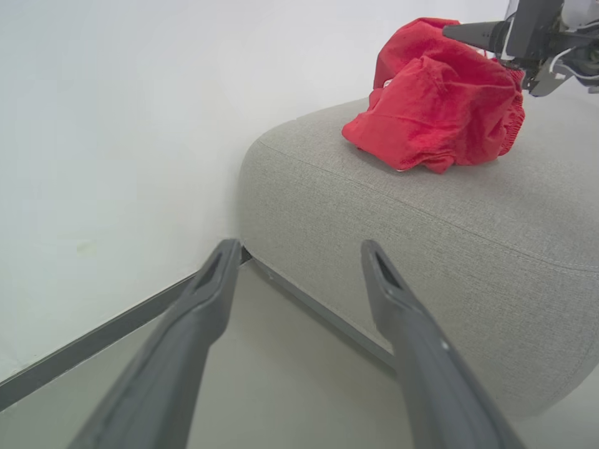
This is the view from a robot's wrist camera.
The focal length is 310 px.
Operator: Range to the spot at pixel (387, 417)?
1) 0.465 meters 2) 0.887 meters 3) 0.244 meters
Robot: 1
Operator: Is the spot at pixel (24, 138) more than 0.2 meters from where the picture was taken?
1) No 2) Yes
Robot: 2
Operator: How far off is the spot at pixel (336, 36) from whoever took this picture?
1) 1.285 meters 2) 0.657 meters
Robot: 2
